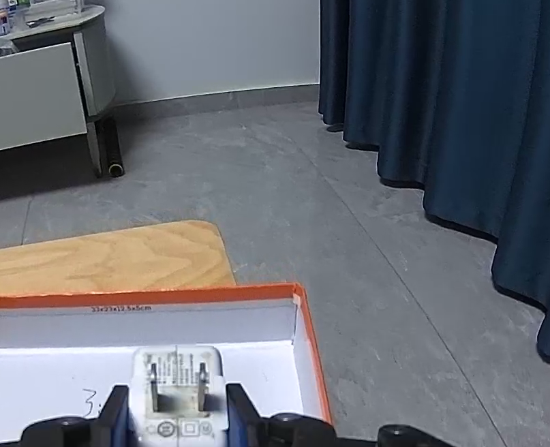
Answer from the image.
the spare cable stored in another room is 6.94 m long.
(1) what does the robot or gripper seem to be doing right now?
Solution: it seems to be holding a white two-prong charger over an open box, either picking it up or putting it in.
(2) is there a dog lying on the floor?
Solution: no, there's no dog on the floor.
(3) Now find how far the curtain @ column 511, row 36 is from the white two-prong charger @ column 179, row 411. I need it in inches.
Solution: about 37.4 inches
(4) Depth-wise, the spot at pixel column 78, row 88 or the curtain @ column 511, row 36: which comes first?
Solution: the curtain @ column 511, row 36
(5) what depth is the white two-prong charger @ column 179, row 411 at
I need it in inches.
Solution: about 4.5 inches
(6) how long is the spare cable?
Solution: 6.94 m
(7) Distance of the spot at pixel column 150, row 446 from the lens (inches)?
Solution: about 4.2 inches
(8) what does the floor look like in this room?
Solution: it's a grey tiled floor with thin seams between the tiles.
